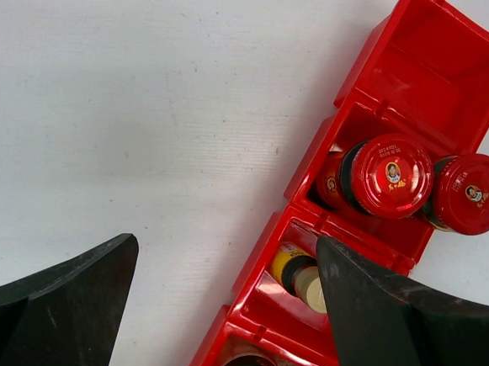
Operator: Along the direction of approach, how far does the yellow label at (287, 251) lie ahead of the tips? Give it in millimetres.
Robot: Roughly 75 millimetres.
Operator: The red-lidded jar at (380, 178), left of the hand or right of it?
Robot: Right.
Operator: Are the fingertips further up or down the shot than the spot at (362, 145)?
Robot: Down.
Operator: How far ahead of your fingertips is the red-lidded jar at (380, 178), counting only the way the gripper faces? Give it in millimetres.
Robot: Roughly 93 millimetres.
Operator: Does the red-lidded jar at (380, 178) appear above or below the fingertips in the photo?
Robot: Above.
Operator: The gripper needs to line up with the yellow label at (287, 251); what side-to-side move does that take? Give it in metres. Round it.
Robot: Right: 0.05 metres.
